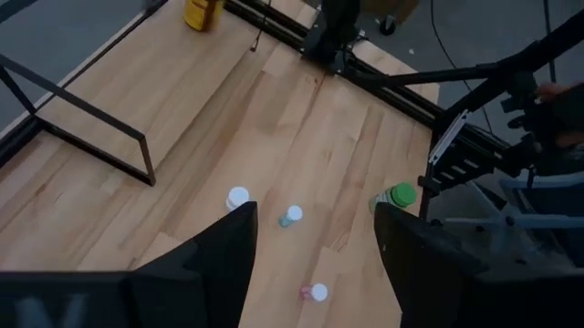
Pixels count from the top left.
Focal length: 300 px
Please tell me the depth of the white bottle at (242, 192) as seen from the camera. A rough figure will do. Spell it out. Answer: Four hundred eighty-seven millimetres.
Give me the fingertip distance to the white cap at (319, 292). A rough figure will do. Spell it out. Answer: Four hundred four millimetres.
Figure out whether the white bottle at (242, 192) lies left or right of the hand. Answer: Left.
